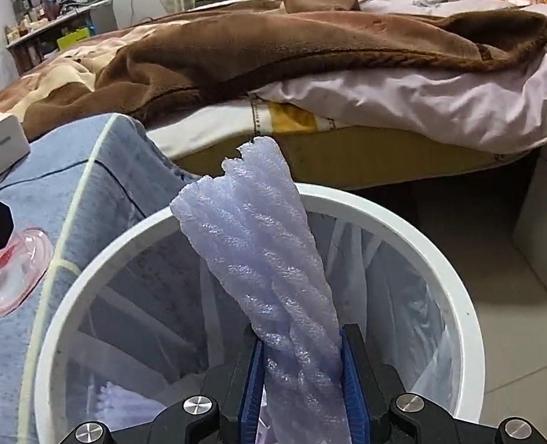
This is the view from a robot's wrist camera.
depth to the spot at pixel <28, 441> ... 0.14 m
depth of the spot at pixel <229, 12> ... 1.34 m
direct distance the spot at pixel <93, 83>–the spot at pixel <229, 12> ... 0.82 m
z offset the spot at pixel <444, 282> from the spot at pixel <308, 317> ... 0.07 m
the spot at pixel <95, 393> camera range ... 0.19 m
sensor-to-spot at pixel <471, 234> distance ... 0.84 m
